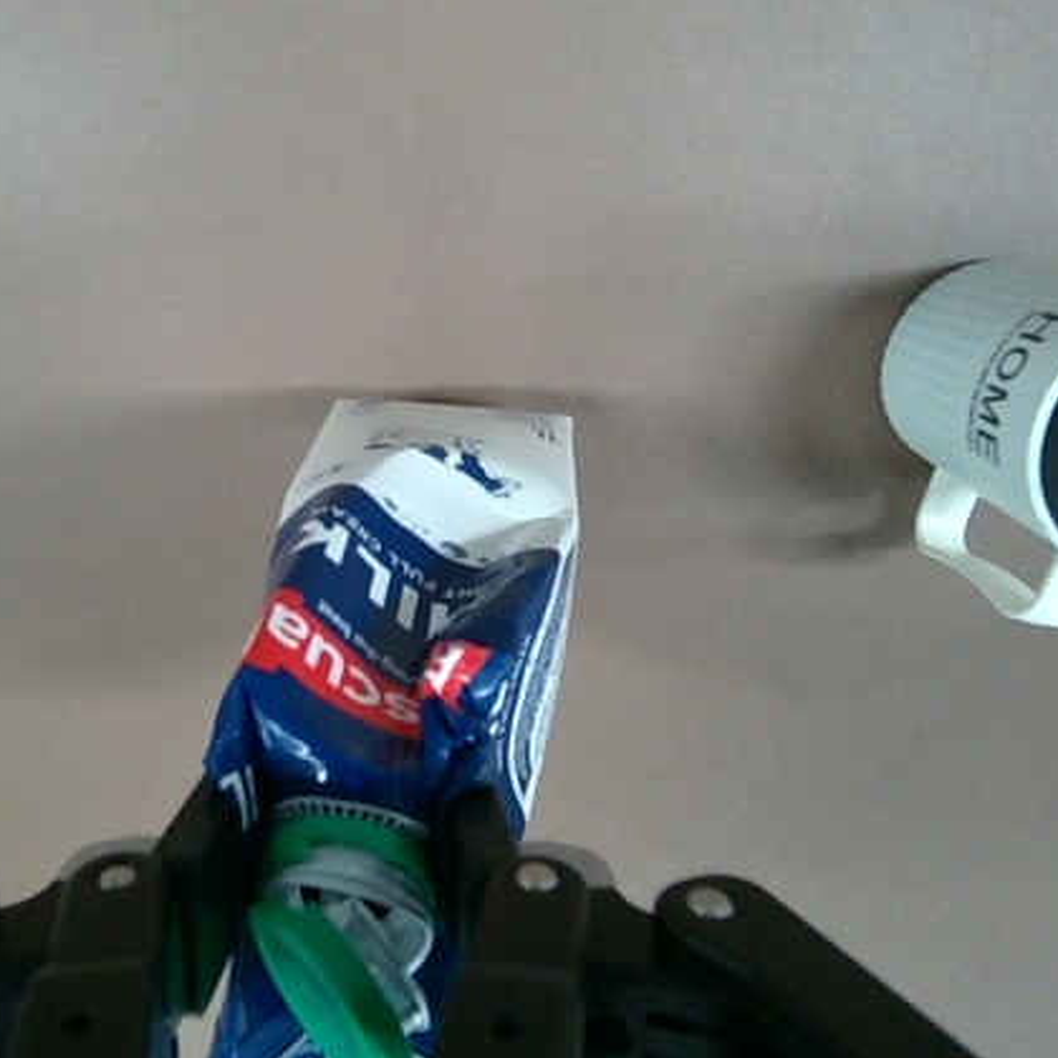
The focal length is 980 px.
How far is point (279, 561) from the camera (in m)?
0.18
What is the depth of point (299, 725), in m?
0.15
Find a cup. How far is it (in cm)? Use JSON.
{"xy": [1051, 387], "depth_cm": 25.2}
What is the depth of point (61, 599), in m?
0.38
